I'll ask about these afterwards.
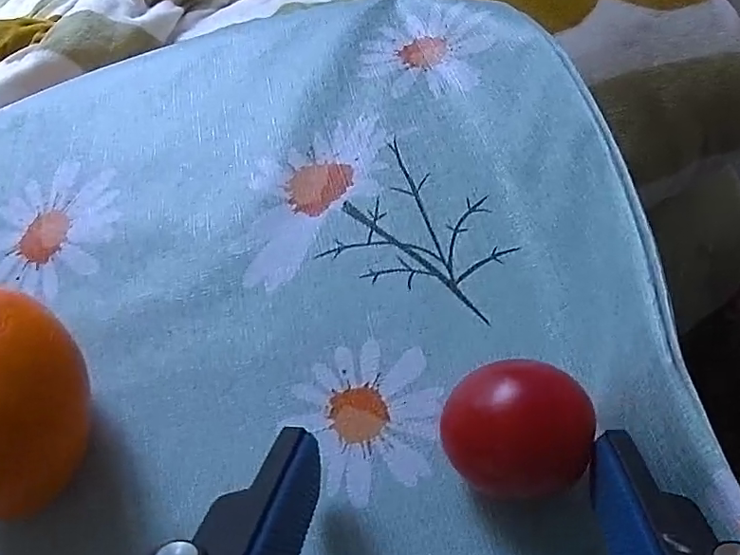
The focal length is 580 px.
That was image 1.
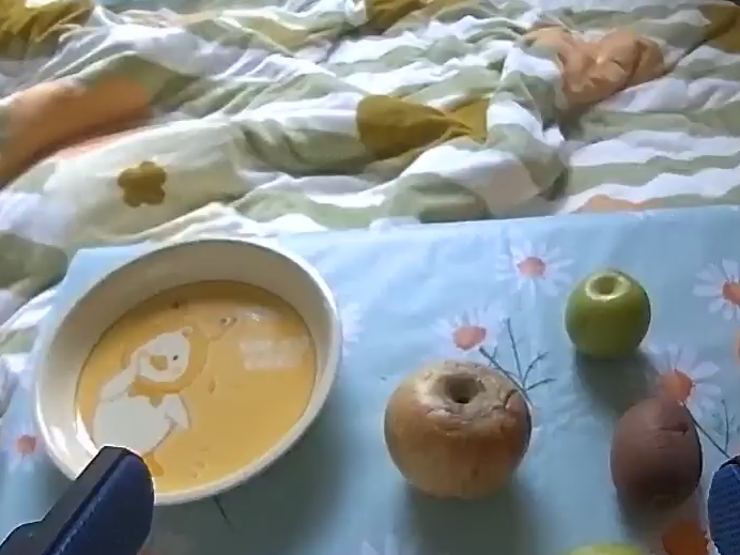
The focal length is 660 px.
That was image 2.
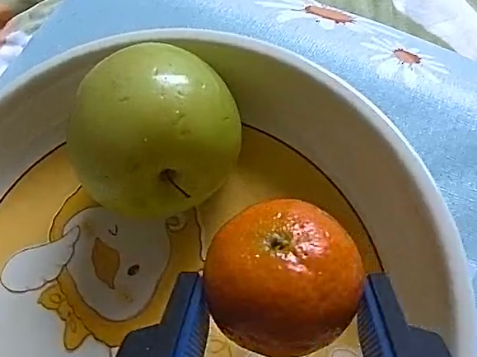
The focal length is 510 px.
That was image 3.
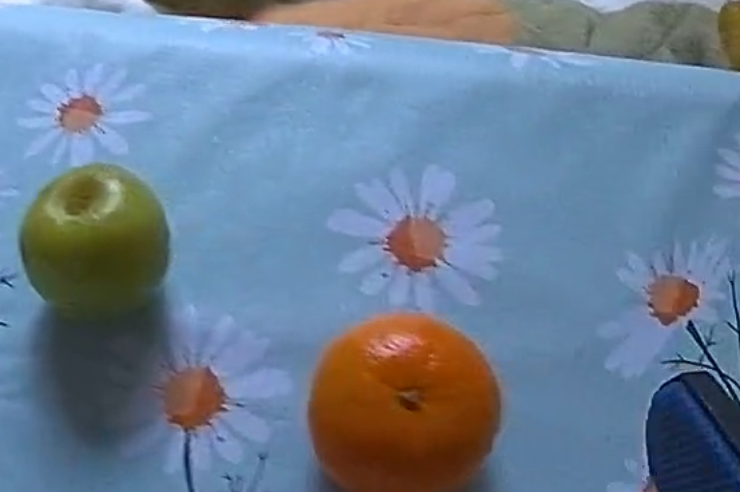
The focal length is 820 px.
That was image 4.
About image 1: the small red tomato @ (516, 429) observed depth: 0.111m
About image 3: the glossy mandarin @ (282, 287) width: 0.037m
